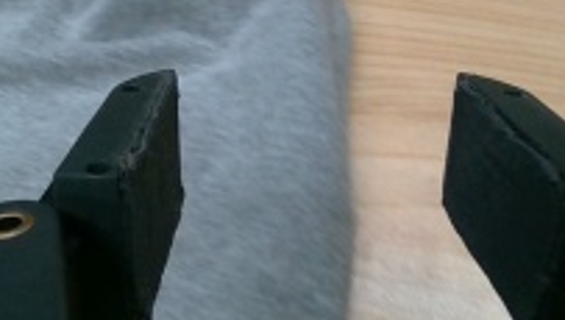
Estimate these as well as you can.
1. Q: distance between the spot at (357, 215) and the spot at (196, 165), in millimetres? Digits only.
48
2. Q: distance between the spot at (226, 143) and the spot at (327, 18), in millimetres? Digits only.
51
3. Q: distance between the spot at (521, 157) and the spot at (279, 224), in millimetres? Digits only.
83
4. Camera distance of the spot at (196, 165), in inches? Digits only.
6.9
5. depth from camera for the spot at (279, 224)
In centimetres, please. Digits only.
15.5
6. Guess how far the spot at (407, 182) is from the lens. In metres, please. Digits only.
0.178
